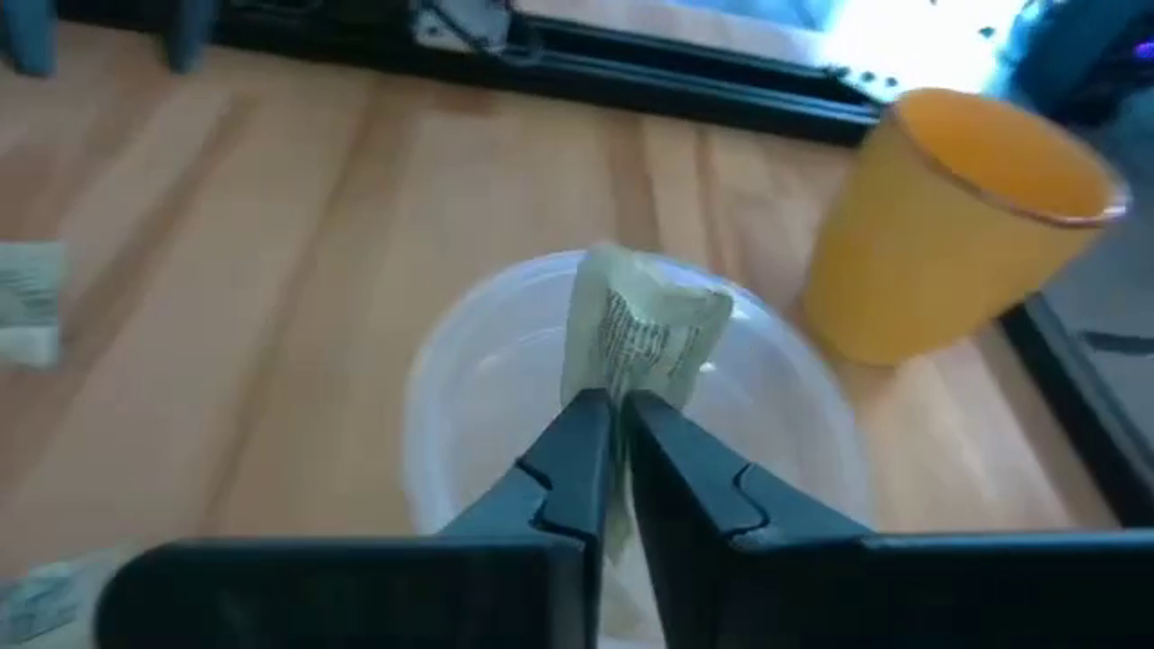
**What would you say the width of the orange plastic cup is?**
3.3 inches

